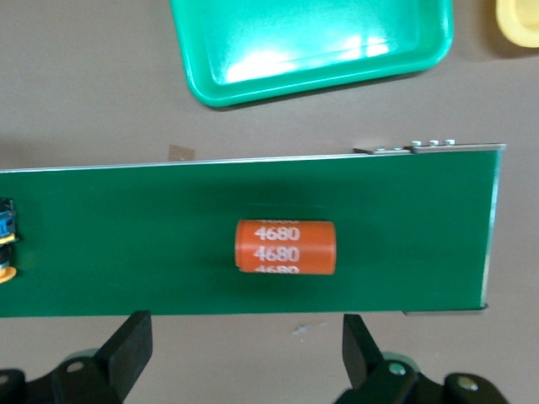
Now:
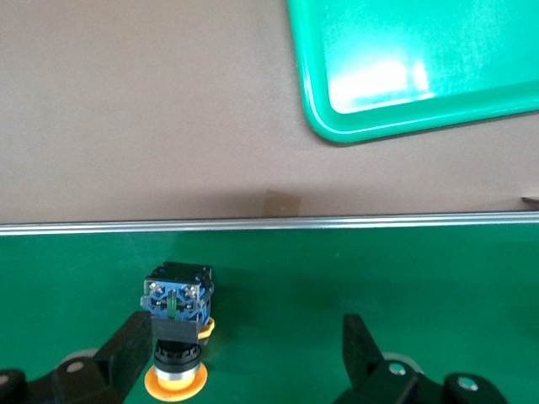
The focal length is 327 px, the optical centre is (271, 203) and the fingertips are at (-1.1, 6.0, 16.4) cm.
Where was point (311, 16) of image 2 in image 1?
[189, 12]
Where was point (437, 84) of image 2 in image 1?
[291, 63]
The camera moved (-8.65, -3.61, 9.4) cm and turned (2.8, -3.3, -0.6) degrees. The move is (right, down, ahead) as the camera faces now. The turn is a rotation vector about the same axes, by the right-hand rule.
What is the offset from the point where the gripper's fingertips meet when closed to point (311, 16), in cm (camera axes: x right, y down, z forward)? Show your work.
In image 1: (189, 12)
Lens distortion: small
Without the rotation = (189, 12) rotated by (-2.8, 3.3, 0.6) degrees = (212, 34)
Parallax in x = 212 - 311 = -99 px
Pixels from centre = 212 - 271 = -59 px
Depth = (focal length × move right - pixels from centre × move ahead) / parallax = (327 × (-8.65) - (-59) × 9.4) / (-99) = (-2828.55 - (-554.6)) / (-99) = -2273.95 / (-99) = 23.0 cm
Right of the camera = (x - centre x) × depth / focal length = (311 - 271) × 23.0 / 327 = 2.8 cm
Down from the camera = (y - centre y) × depth / focal length = (16 - 203) × 23.0 / 327 = -13.2 cm
Offset = (right, down, depth) - fingertips = (2.8, -13.2, 23.0) - (-1.1, 6.0, 16.4) = (3.9, -19.2, 6.6) cm
Would closing now pinch that exact spot? no
